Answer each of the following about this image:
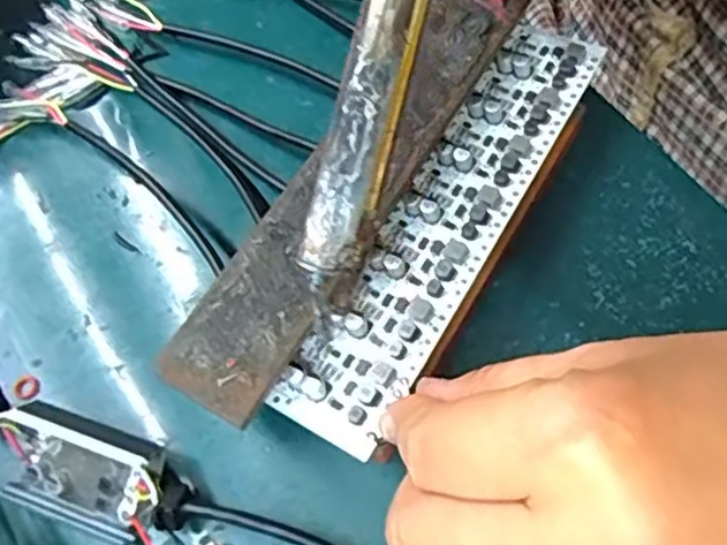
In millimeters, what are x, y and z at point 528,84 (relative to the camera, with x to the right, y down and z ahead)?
(63, -72, 271)

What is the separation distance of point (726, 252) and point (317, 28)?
7.66 inches

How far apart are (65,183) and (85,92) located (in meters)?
0.043

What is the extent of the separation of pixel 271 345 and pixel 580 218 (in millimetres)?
125

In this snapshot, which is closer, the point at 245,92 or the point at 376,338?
the point at 376,338

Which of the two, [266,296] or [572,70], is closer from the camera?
[266,296]

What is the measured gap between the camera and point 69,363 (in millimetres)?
279

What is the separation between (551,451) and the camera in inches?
5.41

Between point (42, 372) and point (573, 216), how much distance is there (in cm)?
20.1

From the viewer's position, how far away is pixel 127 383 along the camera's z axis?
0.273 m

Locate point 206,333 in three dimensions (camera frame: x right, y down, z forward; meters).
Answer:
(-0.045, 0.017, 0.225)

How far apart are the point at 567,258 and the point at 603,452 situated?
0.144 meters

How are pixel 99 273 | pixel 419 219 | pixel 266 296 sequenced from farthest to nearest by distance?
pixel 99 273 → pixel 419 219 → pixel 266 296

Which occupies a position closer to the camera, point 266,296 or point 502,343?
point 266,296

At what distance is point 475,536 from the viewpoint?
15.0 centimetres

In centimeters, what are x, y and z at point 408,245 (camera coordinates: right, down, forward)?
(1.6, -1.0, 25.4)

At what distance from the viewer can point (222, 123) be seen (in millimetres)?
310

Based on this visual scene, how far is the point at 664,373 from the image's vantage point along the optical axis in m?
0.149

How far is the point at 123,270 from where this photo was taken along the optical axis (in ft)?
0.953

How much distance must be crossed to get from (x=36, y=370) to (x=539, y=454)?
0.205 metres

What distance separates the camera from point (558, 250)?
268 mm

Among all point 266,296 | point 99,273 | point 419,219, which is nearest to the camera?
point 266,296

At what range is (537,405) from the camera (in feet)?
0.474
